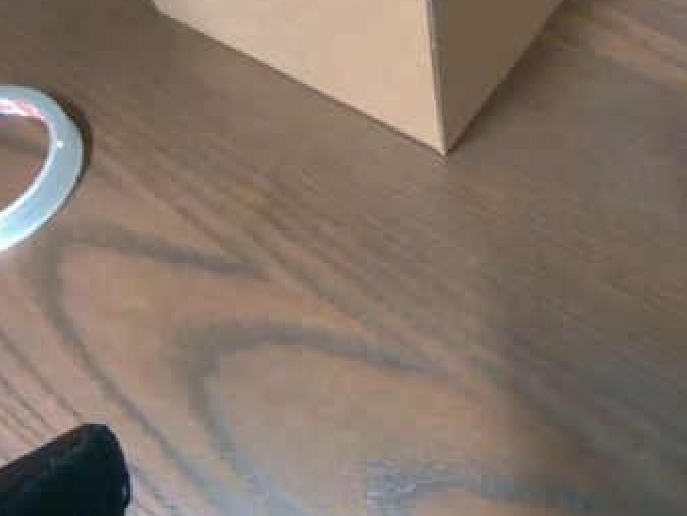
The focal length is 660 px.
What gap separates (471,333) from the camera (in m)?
0.266

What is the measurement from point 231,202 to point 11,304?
0.341 feet

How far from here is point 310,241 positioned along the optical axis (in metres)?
0.299

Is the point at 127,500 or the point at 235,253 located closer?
the point at 127,500

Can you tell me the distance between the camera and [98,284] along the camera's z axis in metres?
0.310

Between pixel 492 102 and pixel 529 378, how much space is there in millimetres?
137

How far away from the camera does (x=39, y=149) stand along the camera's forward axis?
35.2cm

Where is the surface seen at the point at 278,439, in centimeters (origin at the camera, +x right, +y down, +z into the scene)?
(-2.4, 7.0, 26.3)

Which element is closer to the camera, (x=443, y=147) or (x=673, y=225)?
(x=673, y=225)

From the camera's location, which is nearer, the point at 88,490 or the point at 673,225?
the point at 88,490

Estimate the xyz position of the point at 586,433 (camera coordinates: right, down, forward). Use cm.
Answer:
(9.1, 6.6, 24.0)

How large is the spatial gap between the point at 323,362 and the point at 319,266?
4.3cm

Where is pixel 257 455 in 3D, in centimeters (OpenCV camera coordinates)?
(-3.1, 7.5, 26.2)

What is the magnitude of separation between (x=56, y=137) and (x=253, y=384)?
16.2 centimetres

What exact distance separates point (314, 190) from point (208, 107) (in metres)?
0.079

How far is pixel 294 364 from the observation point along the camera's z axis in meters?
0.275

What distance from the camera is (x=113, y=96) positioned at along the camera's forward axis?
359 mm

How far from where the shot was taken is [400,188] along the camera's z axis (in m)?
0.302

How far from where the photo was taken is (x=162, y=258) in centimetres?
31.0

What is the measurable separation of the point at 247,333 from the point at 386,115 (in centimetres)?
11.8

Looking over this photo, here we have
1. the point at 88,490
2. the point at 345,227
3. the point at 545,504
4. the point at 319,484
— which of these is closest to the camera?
the point at 88,490

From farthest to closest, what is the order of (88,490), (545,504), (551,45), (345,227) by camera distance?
(551,45), (345,227), (545,504), (88,490)

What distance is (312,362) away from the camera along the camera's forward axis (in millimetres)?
274
